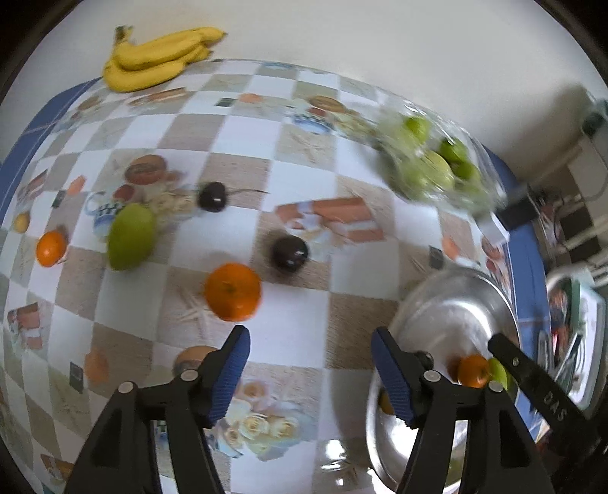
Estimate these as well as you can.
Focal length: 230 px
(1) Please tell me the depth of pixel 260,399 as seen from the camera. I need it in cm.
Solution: 15.0 cm
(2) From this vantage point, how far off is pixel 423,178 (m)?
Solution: 0.207 m
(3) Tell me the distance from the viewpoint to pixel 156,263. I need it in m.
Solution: 0.161 m
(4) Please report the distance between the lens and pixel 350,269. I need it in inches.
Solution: 7.8 in
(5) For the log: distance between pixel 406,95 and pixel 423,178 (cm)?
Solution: 27.0 cm
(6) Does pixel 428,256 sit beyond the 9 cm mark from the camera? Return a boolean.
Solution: true
